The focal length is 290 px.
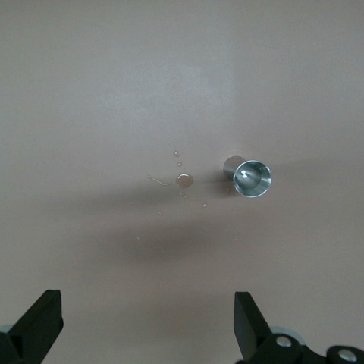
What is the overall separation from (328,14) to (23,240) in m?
0.602

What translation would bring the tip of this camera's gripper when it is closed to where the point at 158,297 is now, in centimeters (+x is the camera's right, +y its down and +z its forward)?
(-2.3, 14.1, 35.2)

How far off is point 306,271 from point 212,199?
0.712 feet

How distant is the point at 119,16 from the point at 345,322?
65.1 cm

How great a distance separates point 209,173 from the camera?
483 mm

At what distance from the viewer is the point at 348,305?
1.780 ft

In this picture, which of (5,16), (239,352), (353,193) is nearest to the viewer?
(5,16)

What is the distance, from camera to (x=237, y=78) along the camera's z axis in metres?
0.461

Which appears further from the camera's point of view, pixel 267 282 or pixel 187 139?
pixel 267 282

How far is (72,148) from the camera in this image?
1.512ft

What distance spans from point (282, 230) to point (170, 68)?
0.325 m

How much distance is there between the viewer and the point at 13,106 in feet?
1.456

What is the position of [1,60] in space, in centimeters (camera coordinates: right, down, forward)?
(-27.4, -18.5, 43.1)

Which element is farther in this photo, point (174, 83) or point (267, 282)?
point (267, 282)

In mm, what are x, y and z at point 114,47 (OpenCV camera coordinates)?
(-102, -204, 440)

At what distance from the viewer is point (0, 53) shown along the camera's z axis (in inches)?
16.92

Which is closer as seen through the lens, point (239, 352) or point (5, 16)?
point (5, 16)

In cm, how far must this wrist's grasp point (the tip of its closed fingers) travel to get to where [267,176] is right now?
26.7

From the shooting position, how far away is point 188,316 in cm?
52.5

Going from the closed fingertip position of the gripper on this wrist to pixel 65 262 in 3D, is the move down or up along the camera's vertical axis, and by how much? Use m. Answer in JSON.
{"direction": "down", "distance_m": 0.075}

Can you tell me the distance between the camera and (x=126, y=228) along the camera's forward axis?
48.9 centimetres

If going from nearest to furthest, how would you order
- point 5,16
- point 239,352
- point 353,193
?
point 5,16, point 353,193, point 239,352

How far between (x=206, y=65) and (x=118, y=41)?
136 millimetres

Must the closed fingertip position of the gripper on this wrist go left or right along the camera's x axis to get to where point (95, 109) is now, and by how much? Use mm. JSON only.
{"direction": "left", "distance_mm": 118}

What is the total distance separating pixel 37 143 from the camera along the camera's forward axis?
1.495 feet

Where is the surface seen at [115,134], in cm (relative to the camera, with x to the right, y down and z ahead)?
(-10.6, -7.5, 46.2)

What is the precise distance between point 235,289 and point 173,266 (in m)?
0.118
